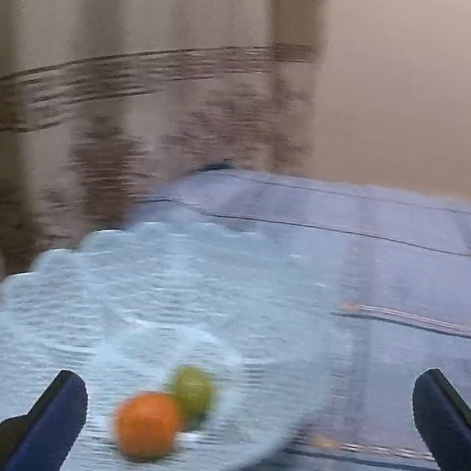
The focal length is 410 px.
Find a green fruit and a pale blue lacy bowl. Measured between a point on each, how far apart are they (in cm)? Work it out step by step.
Green fruit: pixel (195, 389), depth ≈ 21.7 cm
Pale blue lacy bowl: pixel (92, 291), depth ≈ 29.5 cm
Difference across the image ≈ 10.1 cm
Depth difference = 29.5 - 21.7 = 7.8 cm
Distance = sqrt(difference across the image^2 + depth difference^2) = sqrt(10.1^2 + 7.8^2) = 12.8 cm
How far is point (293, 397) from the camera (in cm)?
20.9
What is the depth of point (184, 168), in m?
0.648
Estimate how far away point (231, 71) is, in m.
0.657
